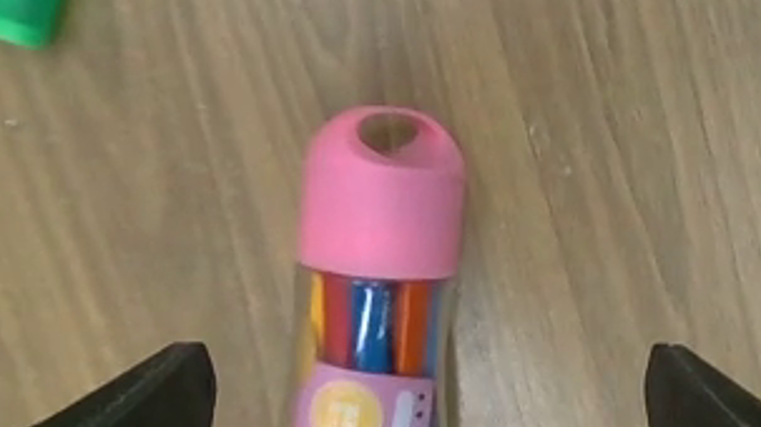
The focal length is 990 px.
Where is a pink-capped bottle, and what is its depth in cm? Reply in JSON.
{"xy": [388, 179], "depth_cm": 23.5}
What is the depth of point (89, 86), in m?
0.280
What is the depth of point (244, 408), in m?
0.292
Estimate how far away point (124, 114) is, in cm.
28.1
